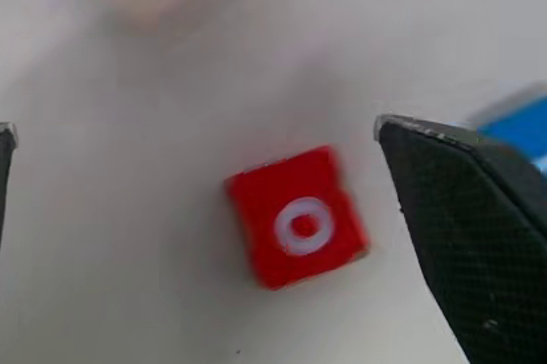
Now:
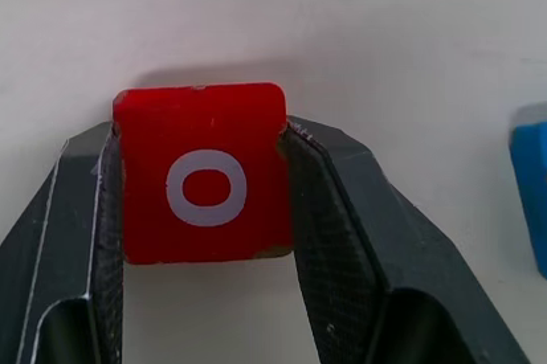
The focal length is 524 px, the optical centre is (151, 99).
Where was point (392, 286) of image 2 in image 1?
on the gripper
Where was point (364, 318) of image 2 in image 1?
on the gripper
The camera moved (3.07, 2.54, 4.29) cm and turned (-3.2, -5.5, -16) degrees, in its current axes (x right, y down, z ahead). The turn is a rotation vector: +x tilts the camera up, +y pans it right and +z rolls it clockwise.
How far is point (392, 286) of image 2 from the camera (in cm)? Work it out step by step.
In image 1: it moves with the camera, so can't triangulate
Estimated depth ≈ 5.8 cm
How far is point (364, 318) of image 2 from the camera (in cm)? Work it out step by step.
In image 1: it moves with the camera, so can't triangulate
Estimated depth ≈ 6.1 cm
